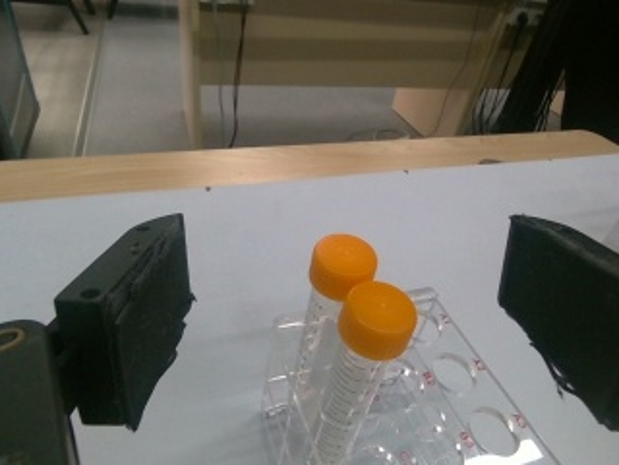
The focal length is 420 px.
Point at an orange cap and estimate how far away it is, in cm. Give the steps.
Pixel: (378, 316)
Endpoints: (363, 356), (391, 285)
Size in pixels = sqrt((391 - 363)^2 + (356 - 285)^2) = 76 px
True size: about 2.2 cm
Depth = focal length * true size / size in pixels = 420 * 2.2 / 76 = 12.2 cm
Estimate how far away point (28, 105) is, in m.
1.55
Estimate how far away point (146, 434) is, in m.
0.20
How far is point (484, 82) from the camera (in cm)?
169.4
